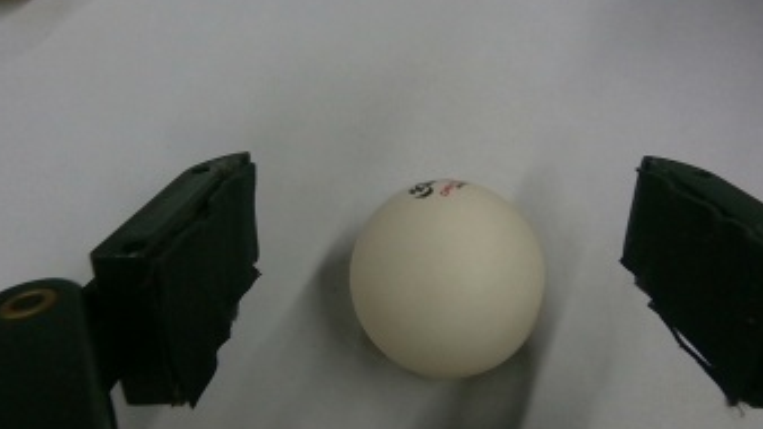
The true width of the white ball at (448, 260) is 1.5 in.
The distance between the lens and the white ball at (448, 260) is 3.4 in.
